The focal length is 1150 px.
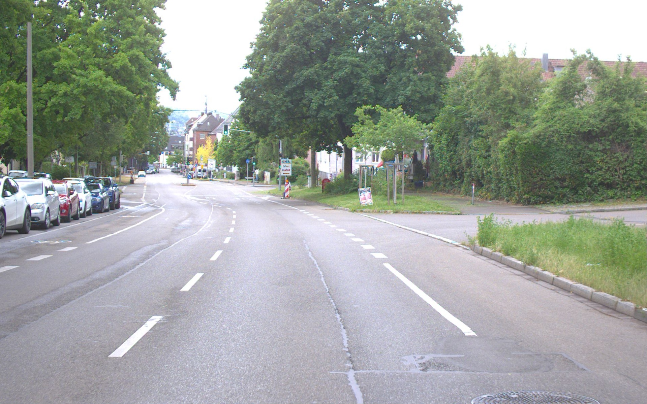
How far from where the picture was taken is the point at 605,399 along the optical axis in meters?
8.06

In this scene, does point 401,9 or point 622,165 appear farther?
point 401,9

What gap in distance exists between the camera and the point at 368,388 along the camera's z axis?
857 cm

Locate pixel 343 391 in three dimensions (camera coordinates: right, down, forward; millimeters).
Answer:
(164, 1407, 8437)

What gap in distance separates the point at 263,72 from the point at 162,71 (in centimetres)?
1000

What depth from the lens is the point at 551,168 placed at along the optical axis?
157ft

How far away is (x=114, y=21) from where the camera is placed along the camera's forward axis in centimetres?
5766

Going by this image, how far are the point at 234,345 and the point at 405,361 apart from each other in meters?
1.81

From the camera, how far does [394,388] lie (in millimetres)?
8463

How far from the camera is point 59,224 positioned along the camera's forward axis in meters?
35.3

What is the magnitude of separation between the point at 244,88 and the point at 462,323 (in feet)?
202

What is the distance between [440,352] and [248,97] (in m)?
63.0

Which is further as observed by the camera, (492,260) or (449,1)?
(449,1)

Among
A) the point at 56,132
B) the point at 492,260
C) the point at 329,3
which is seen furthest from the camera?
the point at 329,3

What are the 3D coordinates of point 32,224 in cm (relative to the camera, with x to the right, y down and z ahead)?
(-797, 72, 3190)

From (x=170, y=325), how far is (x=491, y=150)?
45.4 m

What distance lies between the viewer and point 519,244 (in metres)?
20.9

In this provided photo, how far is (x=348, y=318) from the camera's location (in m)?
12.8

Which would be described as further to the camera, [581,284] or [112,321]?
[581,284]

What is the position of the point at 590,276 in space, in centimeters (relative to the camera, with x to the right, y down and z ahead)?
(372, 108, 1598)

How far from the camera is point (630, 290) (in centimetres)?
1390

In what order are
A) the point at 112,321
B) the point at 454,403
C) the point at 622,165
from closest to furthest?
the point at 454,403, the point at 112,321, the point at 622,165

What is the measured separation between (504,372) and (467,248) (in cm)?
1569
